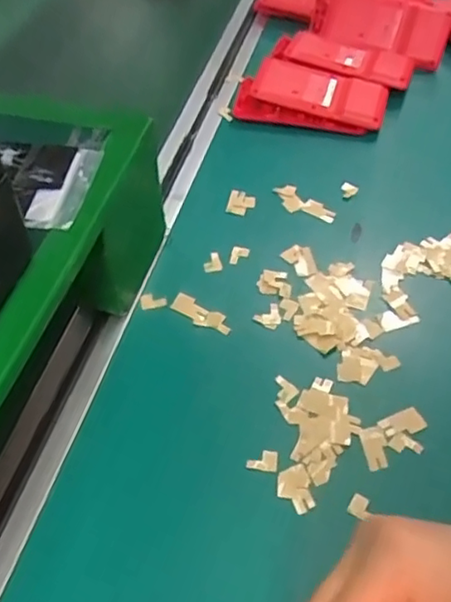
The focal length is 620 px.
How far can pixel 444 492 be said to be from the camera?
0.418 metres

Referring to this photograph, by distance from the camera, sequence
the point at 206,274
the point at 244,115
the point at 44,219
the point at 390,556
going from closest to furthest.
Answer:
the point at 390,556 → the point at 44,219 → the point at 206,274 → the point at 244,115

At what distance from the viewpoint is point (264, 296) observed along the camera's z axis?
1.474 ft

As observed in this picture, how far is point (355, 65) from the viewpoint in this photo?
595 mm

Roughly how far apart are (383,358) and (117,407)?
202 millimetres

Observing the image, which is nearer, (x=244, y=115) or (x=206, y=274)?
(x=206, y=274)

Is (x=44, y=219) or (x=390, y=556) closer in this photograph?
(x=390, y=556)

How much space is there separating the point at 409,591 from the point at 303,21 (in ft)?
2.002

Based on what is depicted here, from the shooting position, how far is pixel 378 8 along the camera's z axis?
2.053 feet

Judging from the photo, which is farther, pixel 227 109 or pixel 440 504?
pixel 227 109

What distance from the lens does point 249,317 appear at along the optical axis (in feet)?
1.440

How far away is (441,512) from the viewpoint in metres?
0.420

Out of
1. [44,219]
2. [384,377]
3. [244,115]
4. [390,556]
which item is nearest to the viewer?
[390,556]

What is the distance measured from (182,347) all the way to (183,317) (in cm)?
2.6

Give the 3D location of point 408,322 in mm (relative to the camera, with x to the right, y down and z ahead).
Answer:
(128, 15, 436)

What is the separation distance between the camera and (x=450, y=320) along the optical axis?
43.8 cm

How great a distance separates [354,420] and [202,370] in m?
0.122

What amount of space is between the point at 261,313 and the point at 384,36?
35.7 cm

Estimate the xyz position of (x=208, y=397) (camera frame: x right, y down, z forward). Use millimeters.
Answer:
(-13, 73, 464)

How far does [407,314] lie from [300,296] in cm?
7.6

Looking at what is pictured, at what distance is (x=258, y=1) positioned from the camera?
693 millimetres

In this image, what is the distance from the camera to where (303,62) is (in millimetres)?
592

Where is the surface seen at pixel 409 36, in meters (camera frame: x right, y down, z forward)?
(0.181, -0.261, 0.621)
